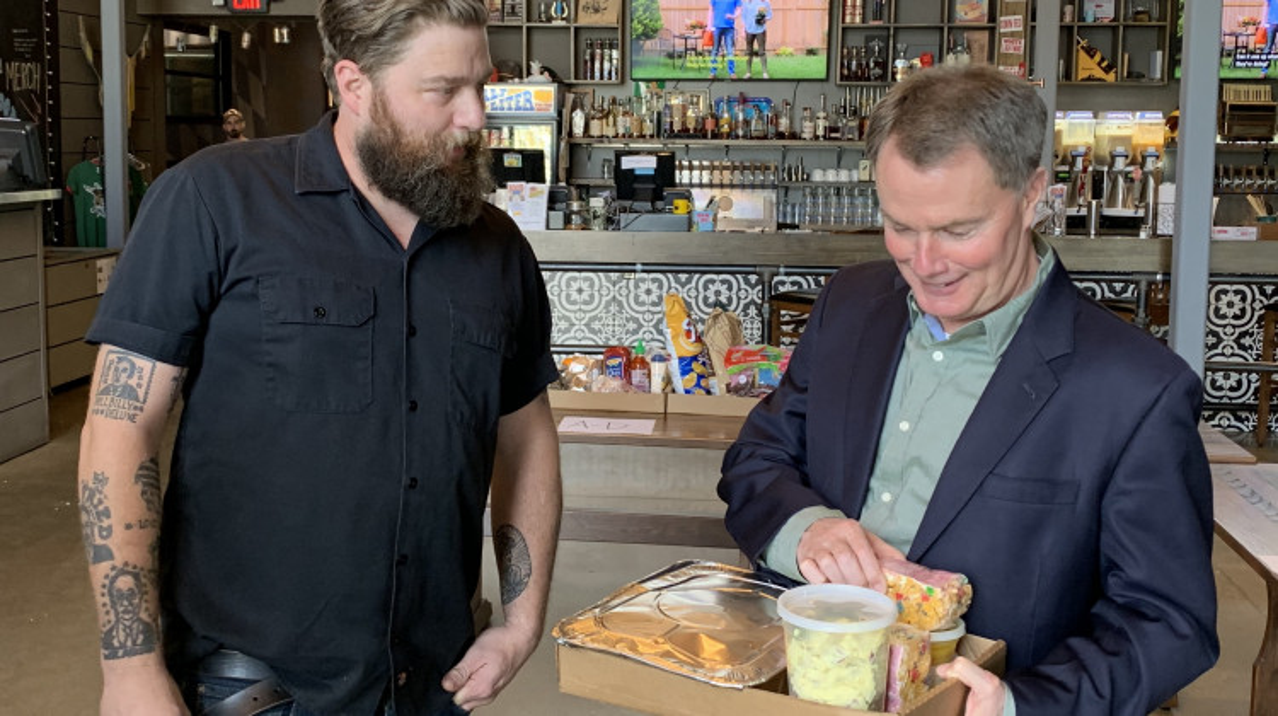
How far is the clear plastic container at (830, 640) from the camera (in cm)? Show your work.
Opposite edges: (838, 584), (838, 707)
Actual span ≈ 11.8 cm
Span in the image = 707 - 584 = 123 px
Focal length ≈ 1310 px
Distance from the camera = focal length * actual span / span in the image = 1310 * 11.8 / 123 = 125.7 cm
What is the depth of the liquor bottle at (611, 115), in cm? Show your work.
Opposite edges: (612, 96), (609, 138)
Actual span ≈ 34.9 cm
Span in the image = sqrt((612 - 609)^2 + (138 - 96)^2) = 42 px
Distance from the camera = focal length * actual span / span in the image = 1310 * 34.9 / 42 = 1088.5 cm
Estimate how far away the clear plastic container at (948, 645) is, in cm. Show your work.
Opposite edges: (963, 619), (933, 665)
Actual span ≈ 5.9 cm
Span in the image = sqrt((963 - 933)^2 + (665 - 619)^2) = 55 px
Distance from the camera = focal length * actual span / span in the image = 1310 * 5.9 / 55 = 140.5 cm
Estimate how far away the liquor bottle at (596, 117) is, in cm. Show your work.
Opposite edges: (597, 98), (596, 138)
Actual span ≈ 32.6 cm
Span in the image = sqrt((597 - 596)^2 + (138 - 98)^2) = 40 px
Distance from the camera = focal length * actual span / span in the image = 1310 * 32.6 / 40 = 1067.7 cm
